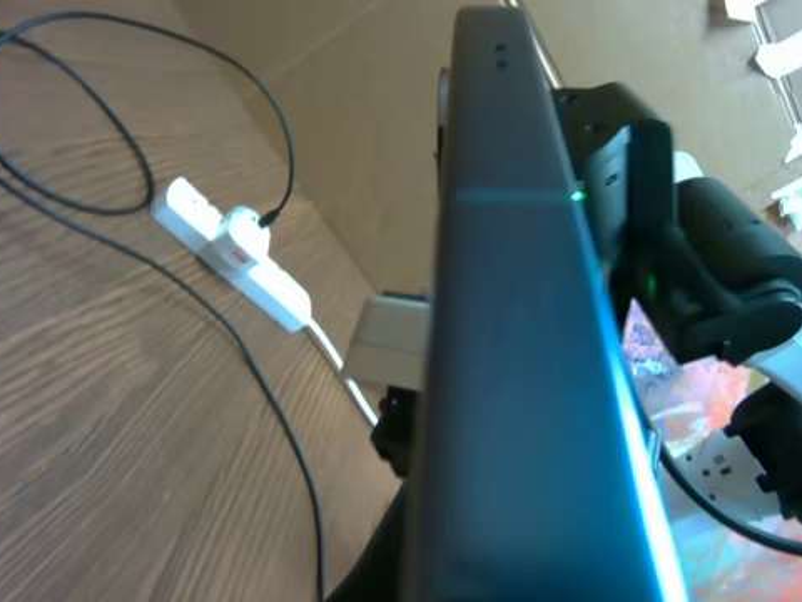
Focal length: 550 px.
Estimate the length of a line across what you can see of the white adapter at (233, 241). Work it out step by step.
True size ~ 20.2 cm
Endpoints: (169, 186), (310, 306)
Apparent size = sqrt((310 - 169)**2 + (306 - 186)**2) = 185 px
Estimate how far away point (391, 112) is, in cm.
88.0
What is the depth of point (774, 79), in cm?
86.2
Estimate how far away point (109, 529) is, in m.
0.326
